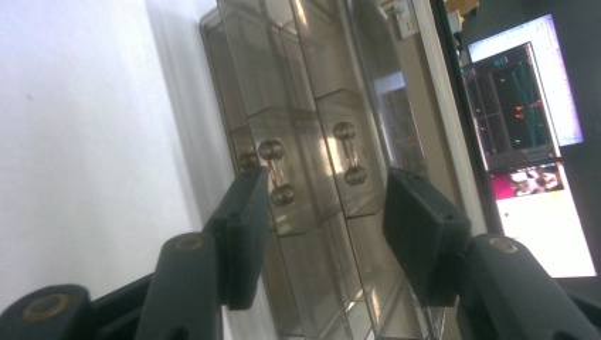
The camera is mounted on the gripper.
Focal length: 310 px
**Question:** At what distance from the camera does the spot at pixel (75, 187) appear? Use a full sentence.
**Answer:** The camera is separated from the spot at pixel (75, 187) by 12.9 cm.

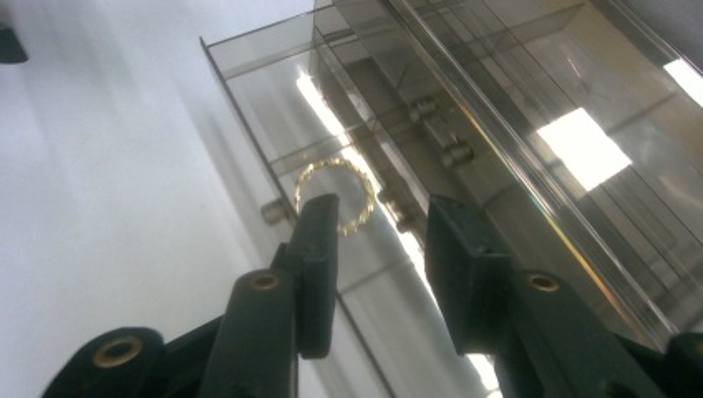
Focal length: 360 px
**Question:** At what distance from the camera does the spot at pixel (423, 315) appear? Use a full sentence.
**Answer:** The camera is separated from the spot at pixel (423, 315) by 21.0 cm.

